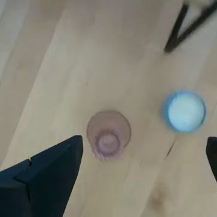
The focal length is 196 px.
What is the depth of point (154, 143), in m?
0.322
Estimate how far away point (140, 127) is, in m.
0.319
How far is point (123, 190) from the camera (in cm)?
32.2
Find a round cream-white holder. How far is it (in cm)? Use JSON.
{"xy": [186, 111], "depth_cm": 29.2}
